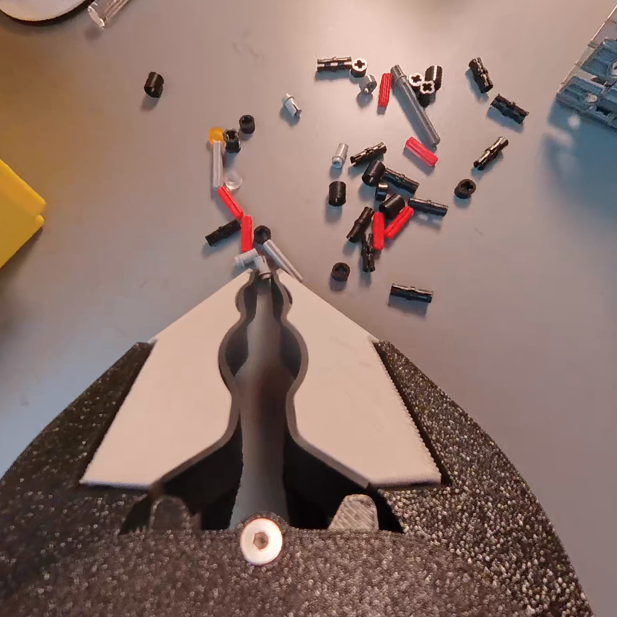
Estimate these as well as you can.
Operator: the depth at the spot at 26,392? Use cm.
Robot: 13.7 cm
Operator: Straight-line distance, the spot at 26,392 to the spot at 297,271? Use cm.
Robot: 12.3 cm
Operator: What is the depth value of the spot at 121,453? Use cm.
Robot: 6.4 cm
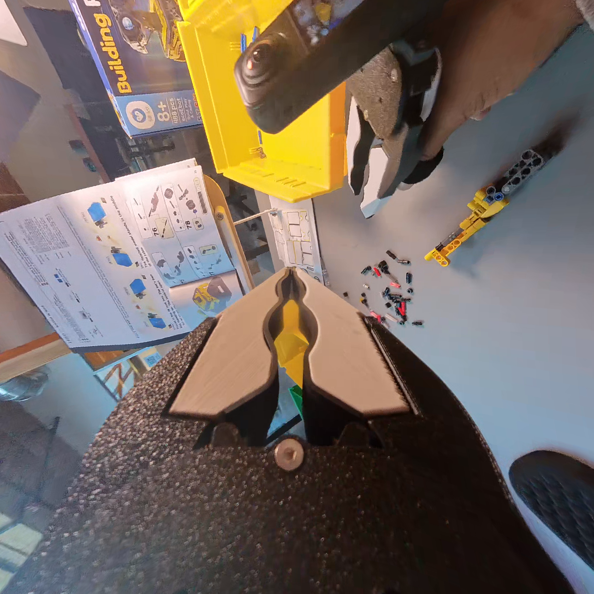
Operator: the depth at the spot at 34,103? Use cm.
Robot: 40.1 cm
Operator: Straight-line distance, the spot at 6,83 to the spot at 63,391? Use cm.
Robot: 439.2 cm
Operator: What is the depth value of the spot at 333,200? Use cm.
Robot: 41.4 cm
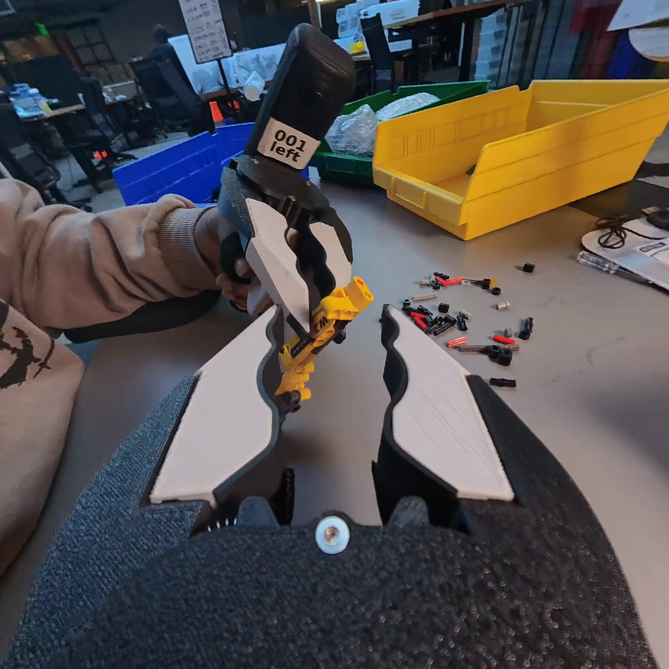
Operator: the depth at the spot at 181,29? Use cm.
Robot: 505.6 cm
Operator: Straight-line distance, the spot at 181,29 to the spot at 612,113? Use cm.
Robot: 728.8 cm
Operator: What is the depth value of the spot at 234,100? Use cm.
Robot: 223.0 cm
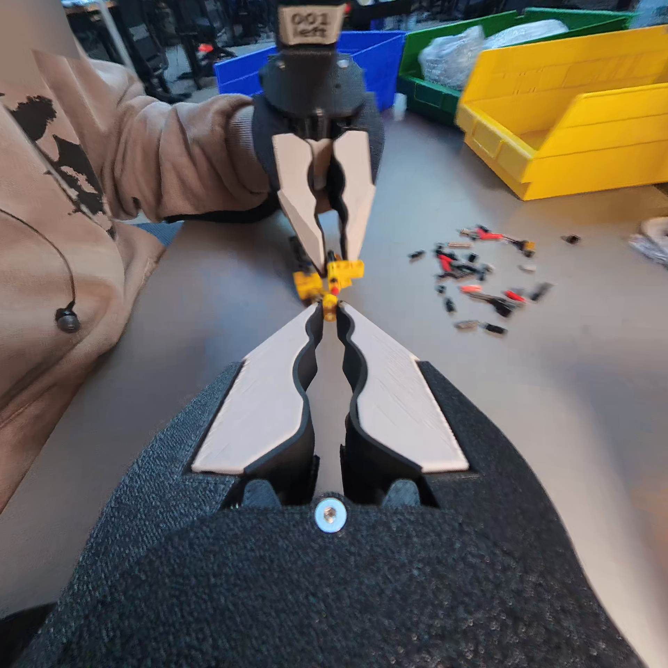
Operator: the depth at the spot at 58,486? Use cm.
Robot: 18.0 cm
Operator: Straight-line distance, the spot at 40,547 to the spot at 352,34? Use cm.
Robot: 82.9 cm
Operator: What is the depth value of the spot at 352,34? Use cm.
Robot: 54.6 cm
